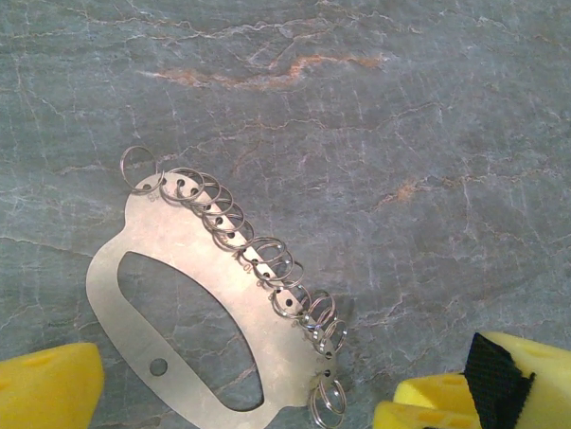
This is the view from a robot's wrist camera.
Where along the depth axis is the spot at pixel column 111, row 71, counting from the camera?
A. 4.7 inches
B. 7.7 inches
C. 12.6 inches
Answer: B
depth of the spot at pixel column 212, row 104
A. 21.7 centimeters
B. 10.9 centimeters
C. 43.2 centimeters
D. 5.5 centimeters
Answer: A
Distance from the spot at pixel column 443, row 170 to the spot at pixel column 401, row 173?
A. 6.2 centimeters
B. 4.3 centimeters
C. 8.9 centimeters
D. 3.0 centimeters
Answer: B
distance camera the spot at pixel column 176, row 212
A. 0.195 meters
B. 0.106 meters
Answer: A
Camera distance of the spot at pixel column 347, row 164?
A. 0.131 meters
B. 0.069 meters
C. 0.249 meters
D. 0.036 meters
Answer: C
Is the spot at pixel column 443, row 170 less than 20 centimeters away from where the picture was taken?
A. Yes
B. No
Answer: B
